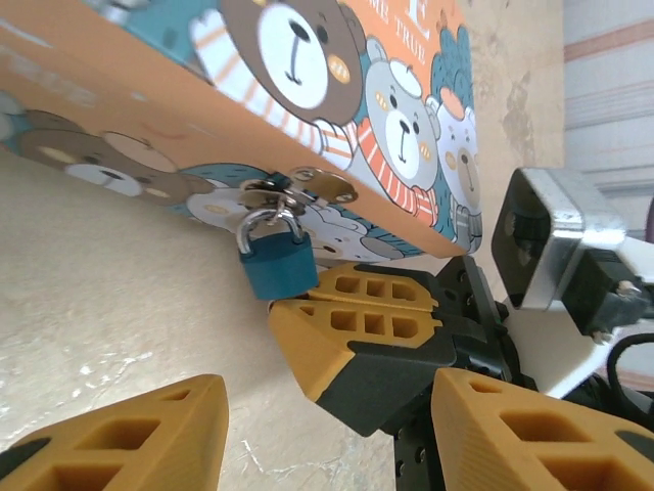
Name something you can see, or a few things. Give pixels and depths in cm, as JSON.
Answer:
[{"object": "orange box", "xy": [153, 101], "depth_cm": 8.5}]

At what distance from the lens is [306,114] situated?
0.098 m

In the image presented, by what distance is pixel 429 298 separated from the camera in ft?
0.552

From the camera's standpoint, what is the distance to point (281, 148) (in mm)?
99

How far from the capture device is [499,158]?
41.1 centimetres

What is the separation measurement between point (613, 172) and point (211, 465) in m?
0.721

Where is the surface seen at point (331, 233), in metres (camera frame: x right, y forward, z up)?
(0.003, 0.154, 0.004)

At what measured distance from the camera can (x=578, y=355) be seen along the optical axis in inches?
5.28

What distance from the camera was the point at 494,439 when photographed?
0.062 m

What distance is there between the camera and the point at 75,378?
0.141 m

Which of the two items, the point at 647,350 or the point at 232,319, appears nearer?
the point at 232,319

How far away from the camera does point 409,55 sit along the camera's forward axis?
0.144m

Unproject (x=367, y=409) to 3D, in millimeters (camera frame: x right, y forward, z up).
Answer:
(18, 160, -67)

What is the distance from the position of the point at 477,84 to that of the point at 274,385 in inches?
12.90

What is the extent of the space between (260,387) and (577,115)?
67.7 centimetres

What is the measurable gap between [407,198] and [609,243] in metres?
0.062

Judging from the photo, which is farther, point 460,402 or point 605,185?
point 605,185
